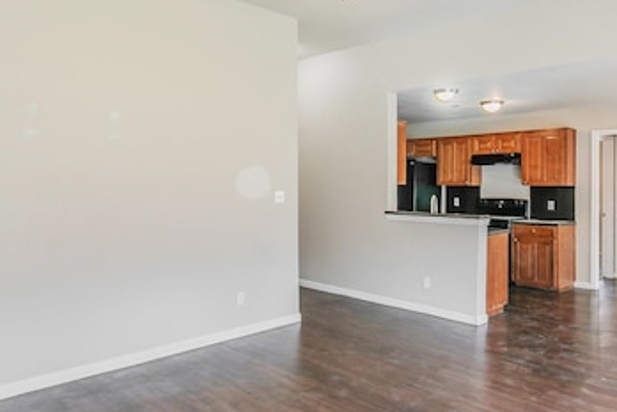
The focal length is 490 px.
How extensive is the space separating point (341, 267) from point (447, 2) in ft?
10.6

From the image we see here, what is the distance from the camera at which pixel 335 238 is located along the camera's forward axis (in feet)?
20.2

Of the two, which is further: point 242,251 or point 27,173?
point 242,251

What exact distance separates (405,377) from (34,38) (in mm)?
3467

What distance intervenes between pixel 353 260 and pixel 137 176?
9.73 feet

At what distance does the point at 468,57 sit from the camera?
15.5 ft

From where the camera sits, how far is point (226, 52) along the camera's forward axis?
434cm

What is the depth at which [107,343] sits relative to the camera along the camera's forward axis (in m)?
3.73

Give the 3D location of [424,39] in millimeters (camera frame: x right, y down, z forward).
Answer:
(1218, -1740, 5090)

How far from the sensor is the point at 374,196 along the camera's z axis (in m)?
5.68

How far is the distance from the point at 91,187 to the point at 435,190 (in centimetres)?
567

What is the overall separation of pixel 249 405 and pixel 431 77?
3618mm

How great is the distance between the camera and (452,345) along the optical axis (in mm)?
4229

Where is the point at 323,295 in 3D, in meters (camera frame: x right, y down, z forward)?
(0.19, 1.09, 6.08)

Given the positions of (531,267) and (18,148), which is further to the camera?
(531,267)

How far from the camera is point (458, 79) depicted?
488cm

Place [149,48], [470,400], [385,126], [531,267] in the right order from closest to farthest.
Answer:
[470,400], [149,48], [385,126], [531,267]

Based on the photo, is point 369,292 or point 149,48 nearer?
point 149,48

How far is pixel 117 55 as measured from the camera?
370cm

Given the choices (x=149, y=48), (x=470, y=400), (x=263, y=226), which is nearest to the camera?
(x=470, y=400)

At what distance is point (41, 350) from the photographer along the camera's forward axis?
3.43 m

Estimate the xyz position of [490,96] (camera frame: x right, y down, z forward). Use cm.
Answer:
(212, -128, 568)

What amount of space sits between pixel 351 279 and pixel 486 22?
3.19 m
